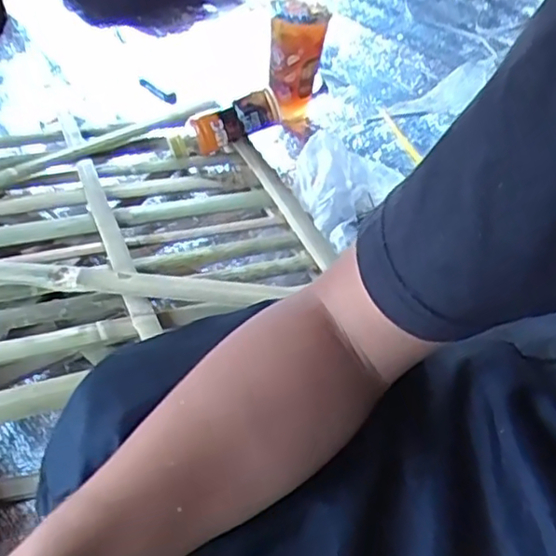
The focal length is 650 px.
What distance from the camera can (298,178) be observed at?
0.827 m

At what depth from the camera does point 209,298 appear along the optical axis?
0.646 metres

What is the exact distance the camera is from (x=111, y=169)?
0.809 meters

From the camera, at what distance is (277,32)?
897 mm

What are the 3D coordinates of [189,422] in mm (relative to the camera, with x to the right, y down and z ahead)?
(-44, 72, 318)

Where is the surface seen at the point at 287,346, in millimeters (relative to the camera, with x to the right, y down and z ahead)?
(5, 38, 355)

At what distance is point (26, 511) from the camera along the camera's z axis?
0.556 meters

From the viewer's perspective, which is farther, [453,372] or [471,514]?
[453,372]

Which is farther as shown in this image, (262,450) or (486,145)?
(262,450)

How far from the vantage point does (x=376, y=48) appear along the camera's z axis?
1128 millimetres

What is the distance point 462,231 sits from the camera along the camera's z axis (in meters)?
0.290

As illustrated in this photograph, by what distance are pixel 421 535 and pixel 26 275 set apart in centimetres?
44.3

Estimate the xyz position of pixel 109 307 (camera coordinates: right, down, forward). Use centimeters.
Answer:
(-16.3, 2.9, 62.6)

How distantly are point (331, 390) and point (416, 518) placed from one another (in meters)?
0.086

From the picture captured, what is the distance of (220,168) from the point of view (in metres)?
0.845

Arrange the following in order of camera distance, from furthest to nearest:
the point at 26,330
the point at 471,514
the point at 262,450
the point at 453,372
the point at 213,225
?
the point at 213,225 > the point at 26,330 > the point at 453,372 > the point at 471,514 > the point at 262,450

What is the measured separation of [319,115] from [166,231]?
368mm

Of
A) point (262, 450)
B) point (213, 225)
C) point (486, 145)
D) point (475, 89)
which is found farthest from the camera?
point (475, 89)

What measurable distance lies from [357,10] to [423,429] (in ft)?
3.413

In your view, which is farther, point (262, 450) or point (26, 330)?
point (26, 330)

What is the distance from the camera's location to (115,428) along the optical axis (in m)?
0.371

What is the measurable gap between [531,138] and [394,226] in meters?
0.083

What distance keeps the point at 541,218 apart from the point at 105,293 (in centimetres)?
44.8
